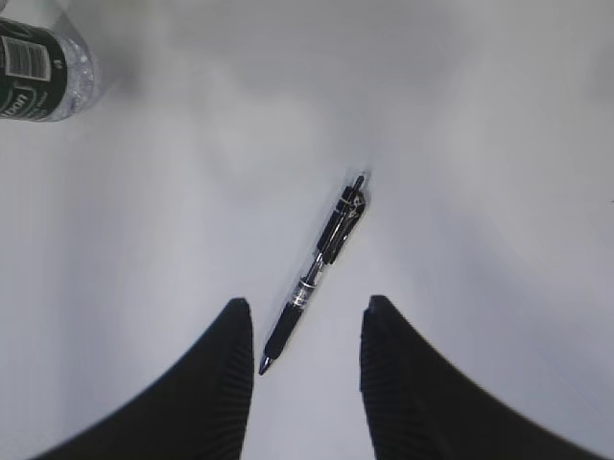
(1) would 7 cm of forward travel leave the gripper short of the pen
Write 1 for yes and 0 for no.
Solution: 1
(2) In this picture, the pen is left of the gripper or right?
Solution: right
